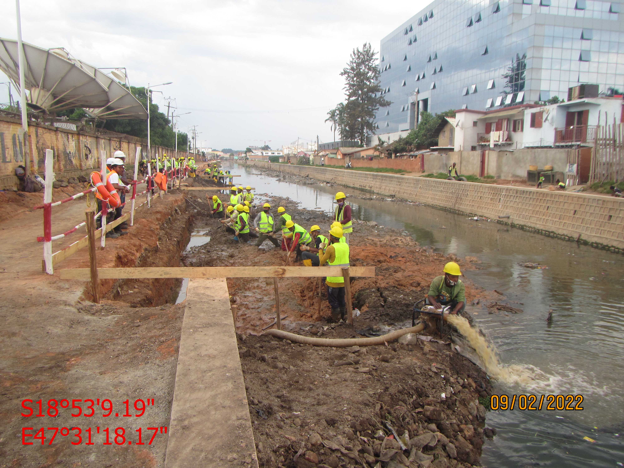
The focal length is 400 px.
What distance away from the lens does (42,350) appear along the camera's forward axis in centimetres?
376

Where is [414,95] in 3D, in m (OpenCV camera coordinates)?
(15.90, -21.53, 62.19)

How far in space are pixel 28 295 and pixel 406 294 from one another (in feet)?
21.0

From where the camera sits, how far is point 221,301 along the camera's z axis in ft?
15.5

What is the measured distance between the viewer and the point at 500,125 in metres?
34.5

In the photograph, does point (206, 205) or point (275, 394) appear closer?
point (275, 394)

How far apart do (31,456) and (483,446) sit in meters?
4.25

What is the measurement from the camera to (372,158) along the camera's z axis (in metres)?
51.4

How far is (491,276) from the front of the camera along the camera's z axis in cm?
1102

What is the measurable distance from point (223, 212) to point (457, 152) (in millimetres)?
18215

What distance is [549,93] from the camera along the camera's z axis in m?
39.9

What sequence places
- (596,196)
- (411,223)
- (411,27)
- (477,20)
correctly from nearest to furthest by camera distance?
(596,196) → (411,223) → (477,20) → (411,27)

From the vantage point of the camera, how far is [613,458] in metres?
4.27

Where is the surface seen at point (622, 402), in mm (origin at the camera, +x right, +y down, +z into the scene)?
(4017, 2179, 5180)

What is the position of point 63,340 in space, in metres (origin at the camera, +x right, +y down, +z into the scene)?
(-2.50, 1.07, 4.02)

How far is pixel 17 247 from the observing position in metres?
7.38

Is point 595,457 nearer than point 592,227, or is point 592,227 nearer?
point 595,457

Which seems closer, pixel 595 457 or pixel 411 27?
pixel 595 457

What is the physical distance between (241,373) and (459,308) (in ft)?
12.1

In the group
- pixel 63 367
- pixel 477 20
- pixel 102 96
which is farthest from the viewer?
pixel 477 20

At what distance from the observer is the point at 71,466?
7.50 ft

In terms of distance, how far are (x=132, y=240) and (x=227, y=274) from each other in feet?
16.1

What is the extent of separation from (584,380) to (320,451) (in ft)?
15.7
